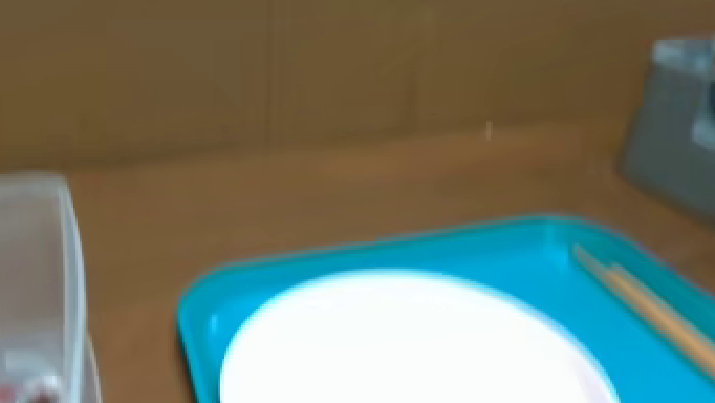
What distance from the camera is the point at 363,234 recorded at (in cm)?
51.2

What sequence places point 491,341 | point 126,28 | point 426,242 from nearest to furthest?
point 491,341 < point 426,242 < point 126,28

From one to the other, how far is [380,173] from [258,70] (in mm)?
140

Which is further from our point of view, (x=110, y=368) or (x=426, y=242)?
(x=426, y=242)

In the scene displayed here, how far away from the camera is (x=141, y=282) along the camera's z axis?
434 millimetres

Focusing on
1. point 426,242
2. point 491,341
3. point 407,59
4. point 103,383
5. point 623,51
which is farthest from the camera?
point 623,51

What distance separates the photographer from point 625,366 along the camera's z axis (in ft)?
1.299

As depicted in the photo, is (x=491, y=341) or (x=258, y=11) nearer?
(x=491, y=341)

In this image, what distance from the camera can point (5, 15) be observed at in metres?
0.503

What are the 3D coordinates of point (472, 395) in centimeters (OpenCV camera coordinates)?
(5.7, 9.9, 35.9)

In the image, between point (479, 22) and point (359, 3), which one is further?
point (479, 22)

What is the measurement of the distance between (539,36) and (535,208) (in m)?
0.212

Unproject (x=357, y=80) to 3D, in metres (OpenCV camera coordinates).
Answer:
(-0.003, -0.111, 0.643)

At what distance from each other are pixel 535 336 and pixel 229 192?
0.277 metres

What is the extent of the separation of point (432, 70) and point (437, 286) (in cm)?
30.9

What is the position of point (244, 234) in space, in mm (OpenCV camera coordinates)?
(-85, 24, 500)

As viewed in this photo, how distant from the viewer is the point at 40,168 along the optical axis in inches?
22.38

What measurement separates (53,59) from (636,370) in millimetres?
470

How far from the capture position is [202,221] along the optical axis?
0.512 metres

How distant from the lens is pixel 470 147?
0.666m

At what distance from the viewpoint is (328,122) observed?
0.652 meters

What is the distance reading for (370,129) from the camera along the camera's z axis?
2.204 feet

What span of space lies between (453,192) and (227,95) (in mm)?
213
